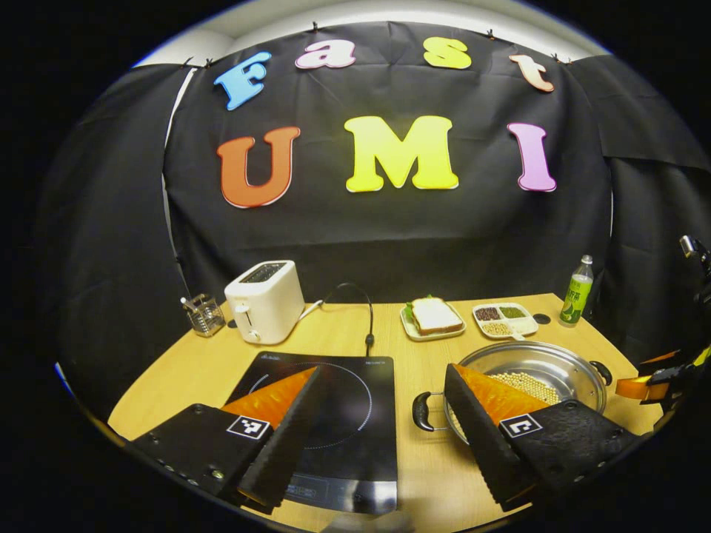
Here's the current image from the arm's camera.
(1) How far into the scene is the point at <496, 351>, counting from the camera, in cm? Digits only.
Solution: 33.1
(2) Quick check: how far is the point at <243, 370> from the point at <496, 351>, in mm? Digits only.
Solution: 490
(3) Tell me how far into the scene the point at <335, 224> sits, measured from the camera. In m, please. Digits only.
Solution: 0.702
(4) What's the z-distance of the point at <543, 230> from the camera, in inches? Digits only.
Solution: 23.7
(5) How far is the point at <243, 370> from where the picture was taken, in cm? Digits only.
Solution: 40.6
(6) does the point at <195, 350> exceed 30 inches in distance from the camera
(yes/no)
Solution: no
